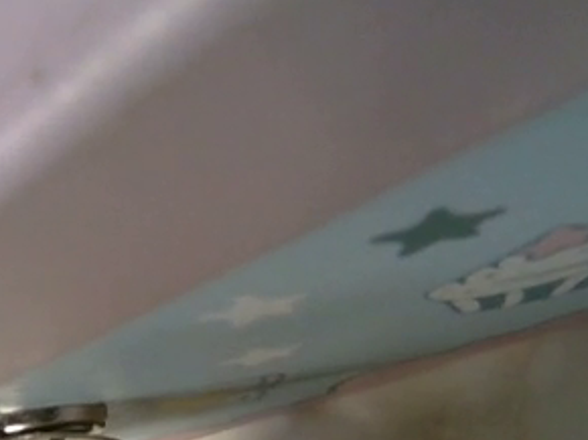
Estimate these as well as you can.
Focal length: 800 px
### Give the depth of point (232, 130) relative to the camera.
Approximately 3.3 cm.

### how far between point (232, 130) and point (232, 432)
The distance is about 8.8 cm.

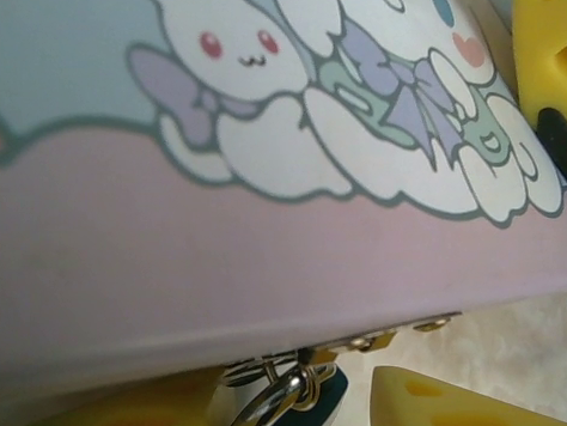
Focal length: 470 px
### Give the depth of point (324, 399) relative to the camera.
Approximately 8.4 cm.

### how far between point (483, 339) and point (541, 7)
The distance is about 14.7 cm.

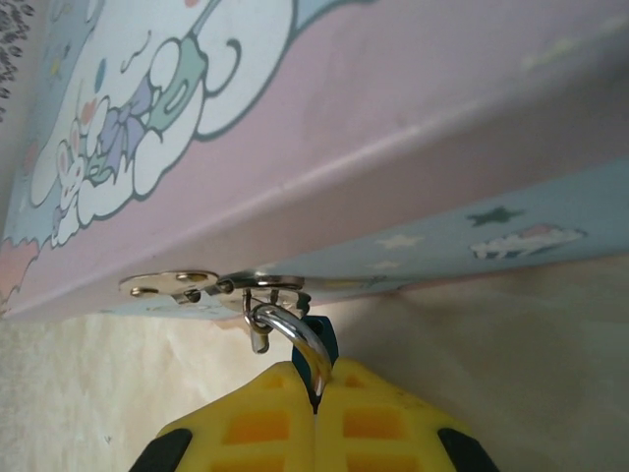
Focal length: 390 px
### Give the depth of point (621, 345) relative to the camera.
Approximately 7.4 cm.

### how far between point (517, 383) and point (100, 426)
The distance is about 22.5 cm.

